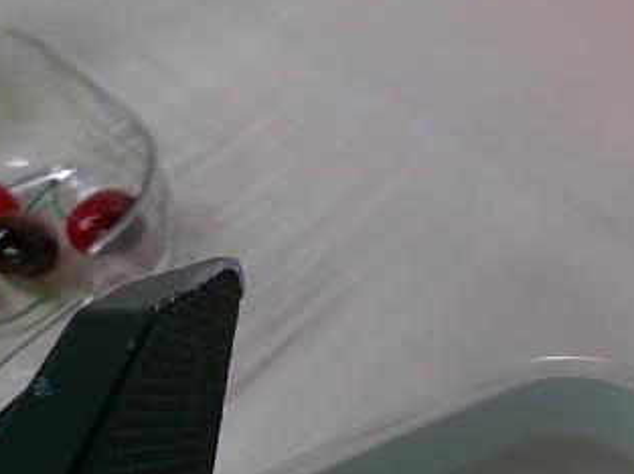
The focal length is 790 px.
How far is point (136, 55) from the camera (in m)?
0.42
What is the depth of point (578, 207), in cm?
33.9
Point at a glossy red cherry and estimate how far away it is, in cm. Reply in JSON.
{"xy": [102, 207], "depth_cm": 32.4}
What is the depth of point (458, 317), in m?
0.31
